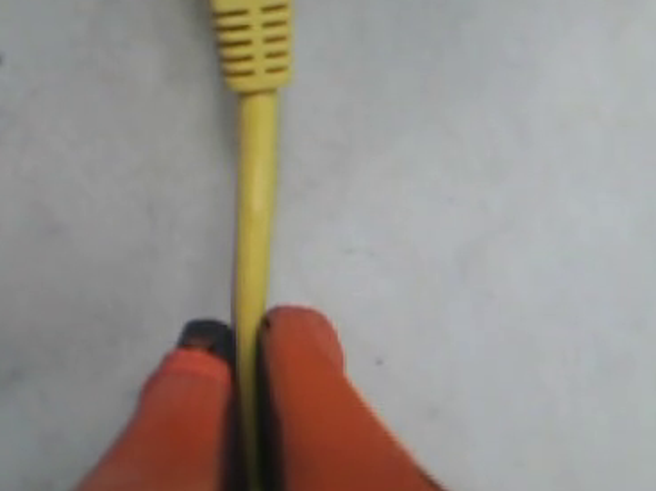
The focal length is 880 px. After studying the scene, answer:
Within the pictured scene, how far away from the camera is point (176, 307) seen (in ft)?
0.471

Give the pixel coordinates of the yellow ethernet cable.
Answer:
(256,163)

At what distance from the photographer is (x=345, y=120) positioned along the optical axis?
145 millimetres

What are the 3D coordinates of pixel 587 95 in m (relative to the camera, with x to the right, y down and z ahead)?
(0.047, -0.028, 0.166)

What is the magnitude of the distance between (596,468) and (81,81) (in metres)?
0.140

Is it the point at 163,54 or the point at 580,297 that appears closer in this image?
the point at 163,54

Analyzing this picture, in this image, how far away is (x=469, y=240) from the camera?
16.6cm

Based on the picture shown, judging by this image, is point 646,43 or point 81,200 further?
point 646,43

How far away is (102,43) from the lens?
0.123 m

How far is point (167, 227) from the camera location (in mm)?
138

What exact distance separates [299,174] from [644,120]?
72 mm

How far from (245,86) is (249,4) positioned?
1.1cm

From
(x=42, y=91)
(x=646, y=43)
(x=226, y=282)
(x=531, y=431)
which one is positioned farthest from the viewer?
(x=531, y=431)

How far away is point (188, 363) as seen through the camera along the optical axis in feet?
0.330

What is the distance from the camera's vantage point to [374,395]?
6.63 inches

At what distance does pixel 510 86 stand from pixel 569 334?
0.181ft

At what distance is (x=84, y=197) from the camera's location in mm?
130

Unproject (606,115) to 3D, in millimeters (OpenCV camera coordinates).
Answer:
(52, -25, 169)
